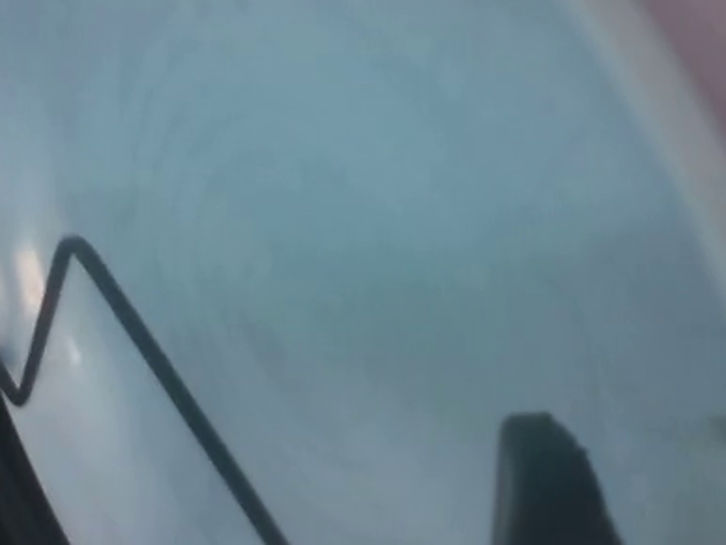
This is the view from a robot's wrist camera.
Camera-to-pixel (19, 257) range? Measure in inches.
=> 9.1
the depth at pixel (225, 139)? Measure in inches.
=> 7.2
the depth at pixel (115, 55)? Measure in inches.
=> 7.7
